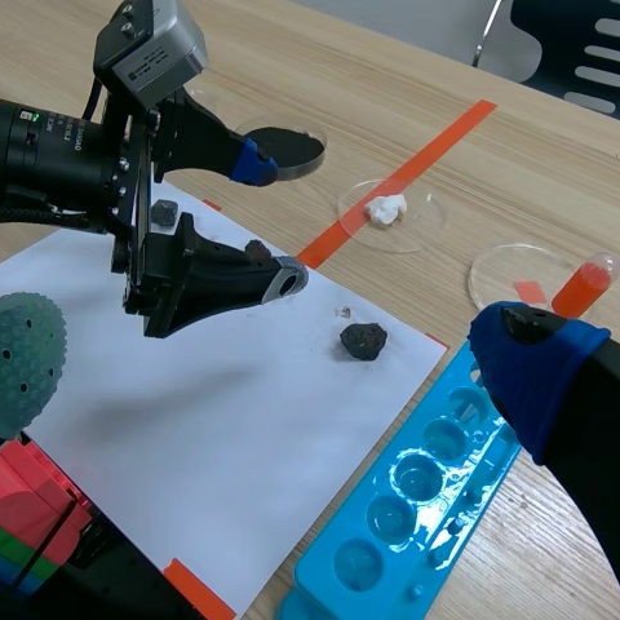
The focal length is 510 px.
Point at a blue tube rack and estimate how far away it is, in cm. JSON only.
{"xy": [412, 492], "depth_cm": 27.1}
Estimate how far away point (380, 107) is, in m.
0.539
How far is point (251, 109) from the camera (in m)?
0.527
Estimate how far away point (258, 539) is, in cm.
26.7
